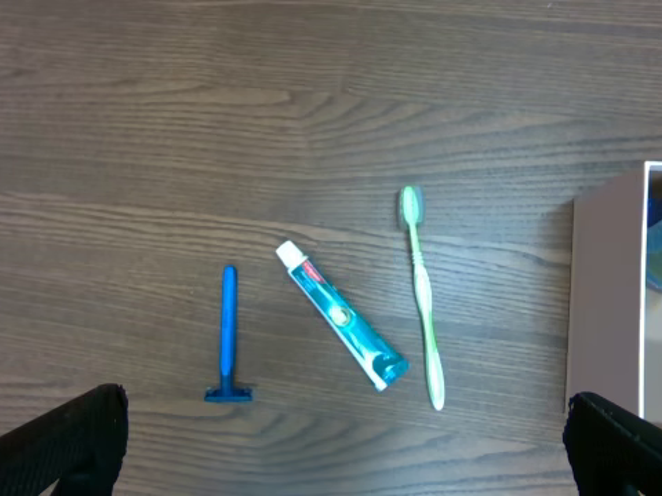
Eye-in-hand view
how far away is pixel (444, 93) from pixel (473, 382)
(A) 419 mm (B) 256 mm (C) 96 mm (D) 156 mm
(B)

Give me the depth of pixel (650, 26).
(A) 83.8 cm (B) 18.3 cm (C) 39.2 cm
(C)

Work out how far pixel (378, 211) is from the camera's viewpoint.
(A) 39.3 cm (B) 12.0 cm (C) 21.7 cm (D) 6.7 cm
(A)

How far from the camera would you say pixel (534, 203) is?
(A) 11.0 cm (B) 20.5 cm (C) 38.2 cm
(C)

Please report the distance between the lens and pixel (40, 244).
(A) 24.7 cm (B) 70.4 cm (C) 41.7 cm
(C)

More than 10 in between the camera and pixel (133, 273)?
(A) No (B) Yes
(B)

